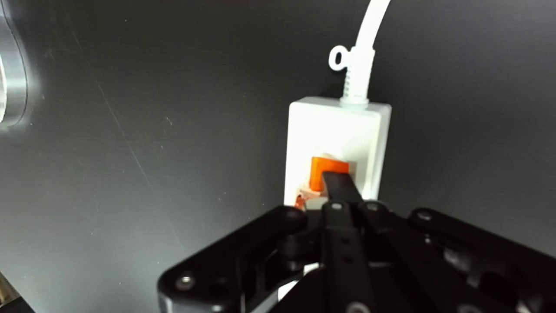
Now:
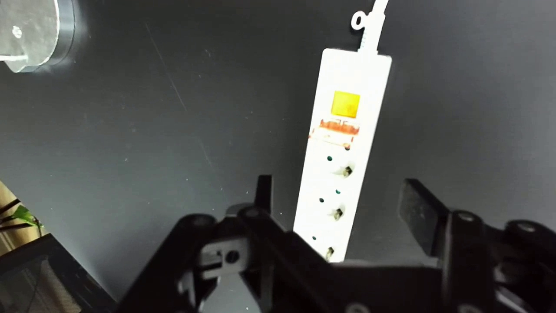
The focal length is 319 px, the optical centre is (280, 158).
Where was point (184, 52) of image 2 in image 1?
[142, 118]
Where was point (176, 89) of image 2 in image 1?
[137, 159]
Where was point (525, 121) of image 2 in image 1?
out of view
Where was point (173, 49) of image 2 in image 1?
[129, 114]
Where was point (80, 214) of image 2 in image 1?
[52, 285]
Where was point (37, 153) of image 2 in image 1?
[5, 216]
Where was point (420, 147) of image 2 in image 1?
hidden
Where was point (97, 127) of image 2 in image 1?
[59, 194]
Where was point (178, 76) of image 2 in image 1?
[138, 145]
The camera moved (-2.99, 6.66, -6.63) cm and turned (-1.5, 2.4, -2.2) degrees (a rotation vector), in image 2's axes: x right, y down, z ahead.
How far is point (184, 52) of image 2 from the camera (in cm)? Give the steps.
Match in image 1: (142, 118)
Lens distortion: small
Corrected for the turn = (142, 118) rotated by (1.5, -2.4, 2.2) degrees = (127, 103)
Parallax in x = 127 - 184 = -57 px
Pixels from centre = 127 - 280 = -153 px
Depth = (focal length × move right - pixels from centre × move ahead) / parallax = (319 × (-2.99) - (-153) × (-6.63)) / (-57) = (-953.81 - 1014.39) / (-57) = -1968.2 / (-57) = 34.5 cm
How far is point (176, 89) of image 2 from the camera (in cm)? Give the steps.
Match in image 1: (137, 159)
Lens distortion: small
Corrected for the turn = (137, 159) rotated by (1.5, -2.4, 2.2) degrees = (121, 145)
Parallax in y = 145 - 89 = 56 px
Pixels from centre = 145 - 158 = -13 px
Depth = (focal length × move down - pixels from centre × move ahead) / parallax = (319 × 6.66 - (-13) × (-6.63)) / 56 = (2124.54 - 86.19) / 56 = 2038.35 / 56 = 36.4 cm
